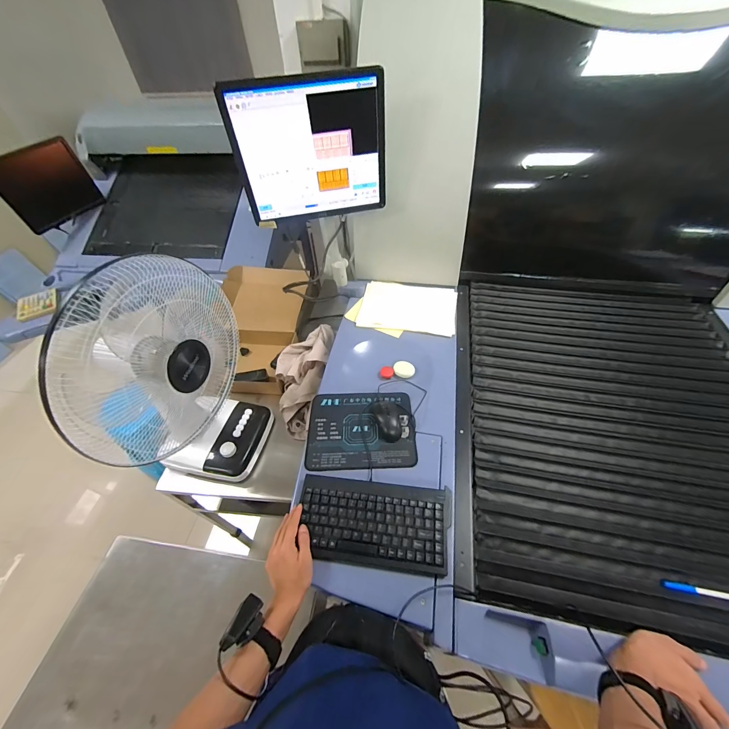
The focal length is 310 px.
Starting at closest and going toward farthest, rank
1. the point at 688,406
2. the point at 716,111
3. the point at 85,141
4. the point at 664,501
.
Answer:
the point at 664,501, the point at 688,406, the point at 716,111, the point at 85,141

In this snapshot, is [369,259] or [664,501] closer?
[664,501]

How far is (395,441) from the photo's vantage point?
2.435ft

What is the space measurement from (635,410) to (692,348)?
1.076ft

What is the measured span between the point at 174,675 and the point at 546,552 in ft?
2.786

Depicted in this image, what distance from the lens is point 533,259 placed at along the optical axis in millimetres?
1561

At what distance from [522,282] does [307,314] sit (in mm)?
1086

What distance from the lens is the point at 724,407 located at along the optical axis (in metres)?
0.778

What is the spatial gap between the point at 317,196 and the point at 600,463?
0.965m

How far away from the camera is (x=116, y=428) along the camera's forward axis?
2.163ft

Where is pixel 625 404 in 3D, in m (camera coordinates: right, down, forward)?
(0.673, 0.104, 0.812)

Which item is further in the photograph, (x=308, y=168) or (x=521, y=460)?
(x=308, y=168)

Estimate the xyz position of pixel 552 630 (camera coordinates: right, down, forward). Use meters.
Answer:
(0.310, 0.439, 0.520)

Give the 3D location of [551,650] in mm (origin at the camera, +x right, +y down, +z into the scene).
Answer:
(301, 460, 507)

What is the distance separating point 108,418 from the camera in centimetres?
62.8

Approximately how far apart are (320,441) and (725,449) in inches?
36.60

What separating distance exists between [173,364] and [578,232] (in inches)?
68.15

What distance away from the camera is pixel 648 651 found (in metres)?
0.458

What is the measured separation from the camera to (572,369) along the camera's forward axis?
880mm

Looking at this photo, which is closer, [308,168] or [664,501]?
[664,501]

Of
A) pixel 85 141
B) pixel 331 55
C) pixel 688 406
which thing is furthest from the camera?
pixel 85 141

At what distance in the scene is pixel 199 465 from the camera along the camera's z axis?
966 mm

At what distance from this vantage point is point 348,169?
831 mm
